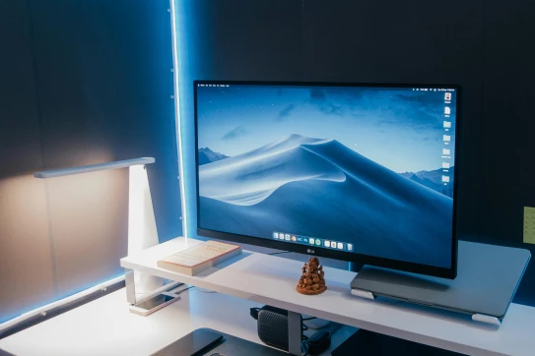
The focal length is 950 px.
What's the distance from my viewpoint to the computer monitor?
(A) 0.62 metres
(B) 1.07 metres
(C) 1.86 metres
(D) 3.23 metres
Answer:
(C)
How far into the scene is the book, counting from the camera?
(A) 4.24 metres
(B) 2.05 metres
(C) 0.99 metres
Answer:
(B)
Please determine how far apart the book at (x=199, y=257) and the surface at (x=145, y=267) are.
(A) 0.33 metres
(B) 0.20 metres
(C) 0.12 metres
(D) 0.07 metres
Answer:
(C)
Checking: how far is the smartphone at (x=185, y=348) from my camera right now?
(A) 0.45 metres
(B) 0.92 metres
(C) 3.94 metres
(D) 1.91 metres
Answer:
(D)
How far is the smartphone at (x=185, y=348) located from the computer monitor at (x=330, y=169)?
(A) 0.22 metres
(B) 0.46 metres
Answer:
(B)
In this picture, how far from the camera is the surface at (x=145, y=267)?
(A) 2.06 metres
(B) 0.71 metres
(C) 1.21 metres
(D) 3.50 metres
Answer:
(A)
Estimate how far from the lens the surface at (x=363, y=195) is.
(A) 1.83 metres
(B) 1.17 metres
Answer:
(A)
